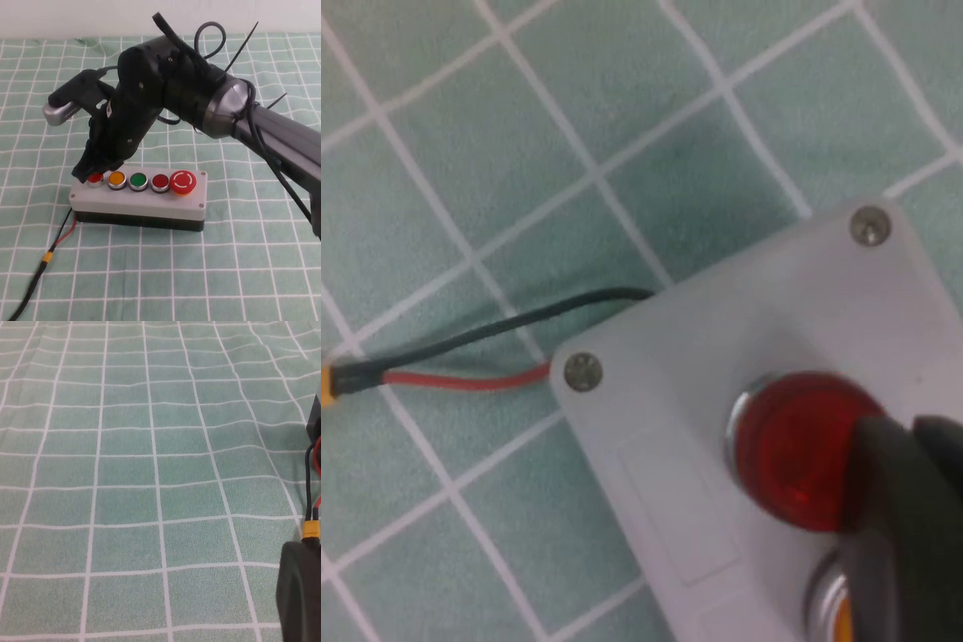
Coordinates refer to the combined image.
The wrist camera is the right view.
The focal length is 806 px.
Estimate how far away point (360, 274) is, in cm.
22.6
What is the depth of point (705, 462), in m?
0.15
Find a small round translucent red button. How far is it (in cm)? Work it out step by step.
Location: (803, 448)
Edge pixels: (769, 512), (824, 372)
Apparent size = √((824 − 769)² + (512 − 372)²) = 150 px
Real size ≈ 2.5 cm
Distance from the camera = focal length × real size / apparent size = 806 × 2.5 / 150 = 13.4 cm
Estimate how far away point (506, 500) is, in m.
0.22
